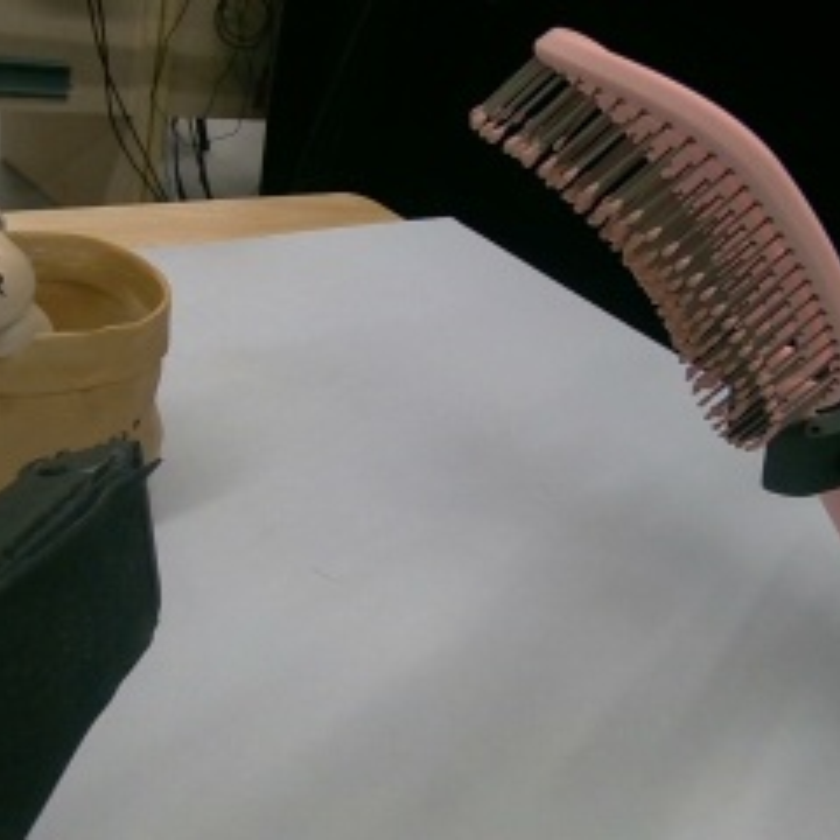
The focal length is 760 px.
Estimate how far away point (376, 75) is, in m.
1.403
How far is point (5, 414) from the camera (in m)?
0.211
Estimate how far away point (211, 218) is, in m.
0.534
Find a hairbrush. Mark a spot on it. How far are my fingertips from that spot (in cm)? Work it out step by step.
Where the fingertips would meet: at (510, 463), depth ≈ 11.2 cm
Hairbrush: at (666, 173), depth ≈ 15.8 cm
Ahead = object depth - fingertip depth = 15.8 - 11.2 = 4.6 cm
Right of the fingertips ≈ 3.7 cm
Down from the fingertips ≈ -5.8 cm
Distance = √(ahead² + right² + down²) = √(4.6² + 3.7² + (-5.8)²) = 8.3 cm
